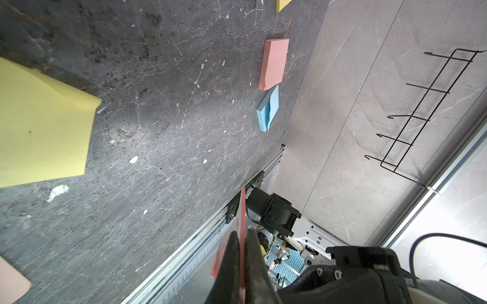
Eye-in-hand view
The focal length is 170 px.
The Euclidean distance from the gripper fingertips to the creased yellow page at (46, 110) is 13.0 centimetres.
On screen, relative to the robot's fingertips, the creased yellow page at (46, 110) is higher.
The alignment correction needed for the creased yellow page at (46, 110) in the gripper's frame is 11.1 centimetres to the left and 6.1 centimetres up.
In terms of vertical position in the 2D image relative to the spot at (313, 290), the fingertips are further up.
